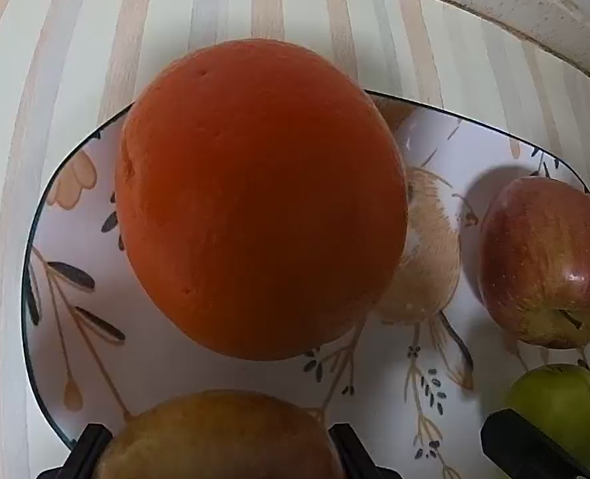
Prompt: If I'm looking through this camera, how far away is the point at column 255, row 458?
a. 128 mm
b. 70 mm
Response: b

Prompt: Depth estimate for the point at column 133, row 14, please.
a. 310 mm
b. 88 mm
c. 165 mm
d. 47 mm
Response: c

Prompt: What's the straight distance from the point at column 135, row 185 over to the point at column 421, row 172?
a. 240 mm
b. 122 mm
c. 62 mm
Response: b

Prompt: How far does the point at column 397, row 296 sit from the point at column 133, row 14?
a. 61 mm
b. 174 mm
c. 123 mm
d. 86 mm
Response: b

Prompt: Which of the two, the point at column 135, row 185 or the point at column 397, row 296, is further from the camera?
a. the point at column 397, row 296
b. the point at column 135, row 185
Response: a

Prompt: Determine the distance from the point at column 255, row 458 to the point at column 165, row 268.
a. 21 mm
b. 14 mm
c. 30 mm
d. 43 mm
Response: d

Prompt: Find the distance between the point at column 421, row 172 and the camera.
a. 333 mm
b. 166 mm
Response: b

